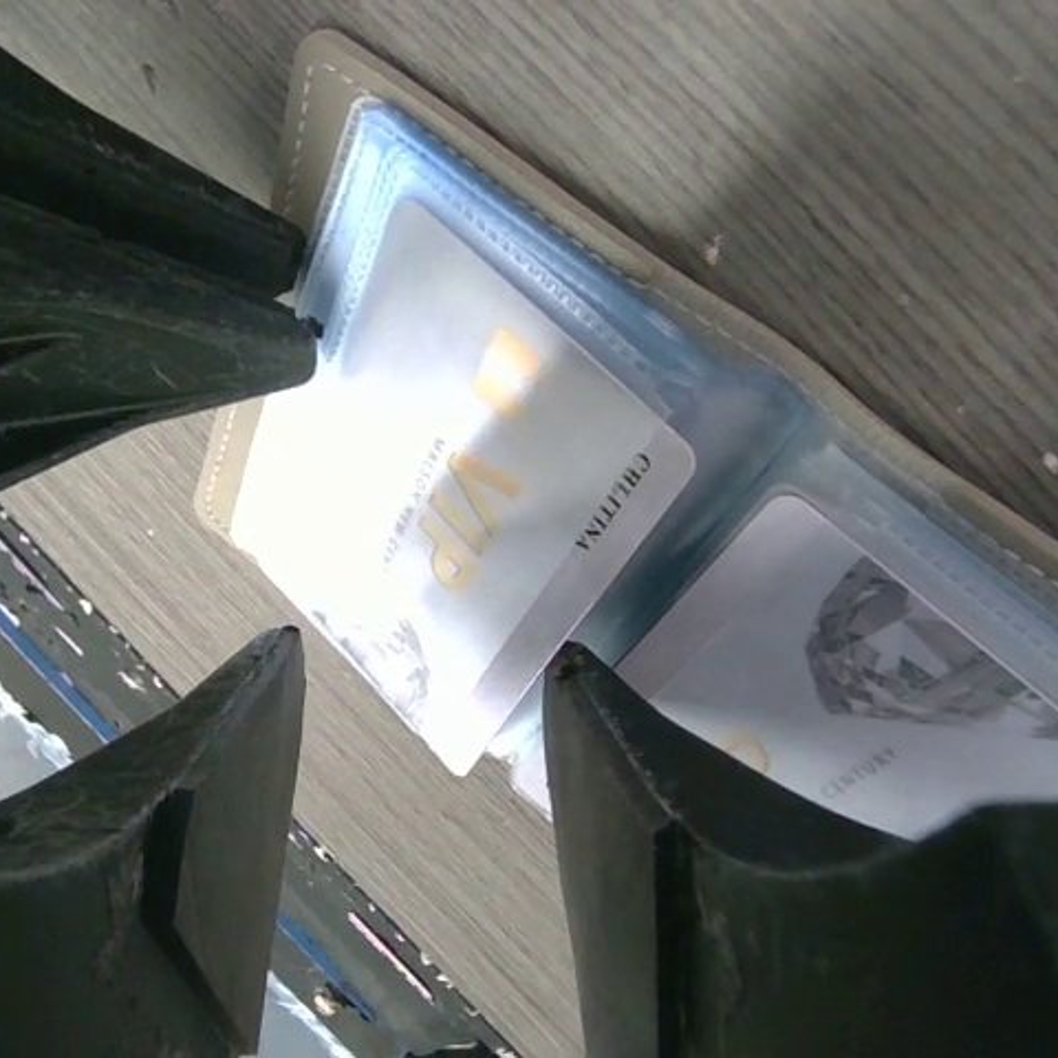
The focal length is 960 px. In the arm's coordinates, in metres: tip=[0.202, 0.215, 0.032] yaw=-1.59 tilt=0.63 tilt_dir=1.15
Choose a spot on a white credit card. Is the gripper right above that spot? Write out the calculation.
White credit card: at (466, 474)
Spot straight below the gripper: (445, 629)
Error right in the picture ≈ 0.001 m
Error up in the picture ≈ 0.029 m
Picture right, in the arm's axes = (cos(yaw), sin(yaw)) = (cos(-1.59), sin(-1.59)) = (-0.019, -1.000)
Picture up, in the arm's axes = (-sin(yaw), cos(yaw)) = (1.000, -0.019)
Move = error right * picture right + error up * picture up = 0.001 * (-0.019, -1.000) + 0.029 * (1.000, -0.019) = (0.029, -0.002) m
New position = tip + move = (0.202, 0.215) + (0.029, -0.002) = (0.231, 0.213) m
Distance to move = sqrt(0.029^2 + (-0.002)^2) = 0.029 m
Lined up (within 0.02 m)? 0.029 >= 0.02, so no
